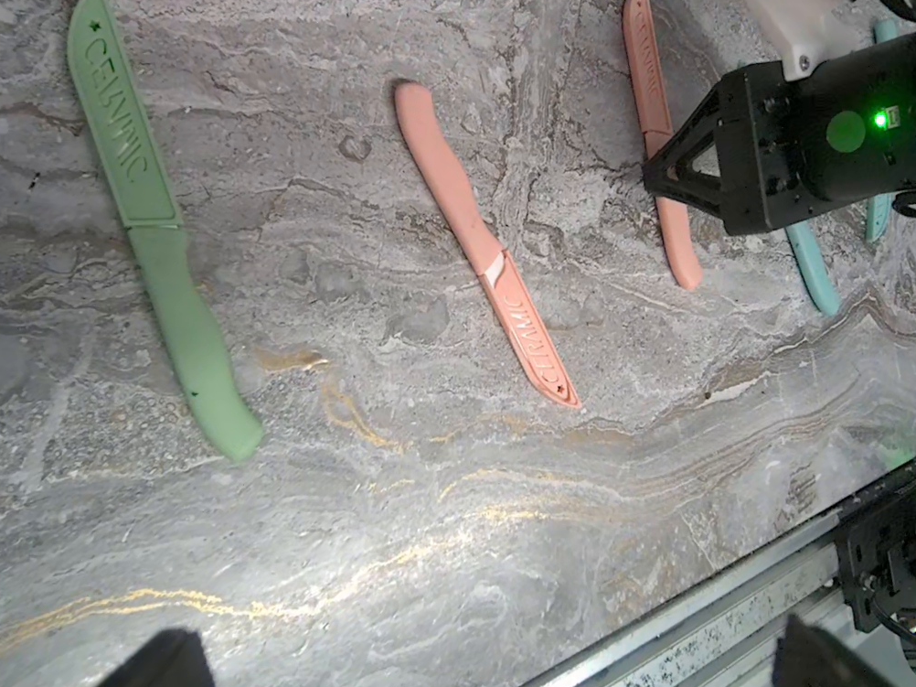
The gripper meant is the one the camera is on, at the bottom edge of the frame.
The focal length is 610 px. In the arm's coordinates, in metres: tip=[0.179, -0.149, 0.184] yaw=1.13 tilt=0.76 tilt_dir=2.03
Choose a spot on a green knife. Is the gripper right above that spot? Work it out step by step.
Green knife: at (128, 151)
Where the gripper would land: (271, 493)
Offset right in the picture ≈ -0.055 m
Offset up in the picture ≈ 0.120 m
Picture right, in the arm's axes = (cos(yaw), sin(yaw)) = (cos(1.13), sin(1.13)) = (0.427, 0.904)
Picture up, in the arm's axes = (-sin(yaw), cos(yaw)) = (-0.904, 0.427)
Move = offset right · picture right + offset up · picture up = -0.055 · (0.427, 0.904) + 0.120 · (-0.904, 0.427) = (-0.132, 0.002) m
New position = tip + move = (0.179, -0.149) + (-0.132, 0.002) = (0.047, -0.147) m
Distance to move = √((-0.132)² + 0.002²) = 0.132 m
Lined up (within 0.02 m)? 0.132 ≥ 0.02, so no
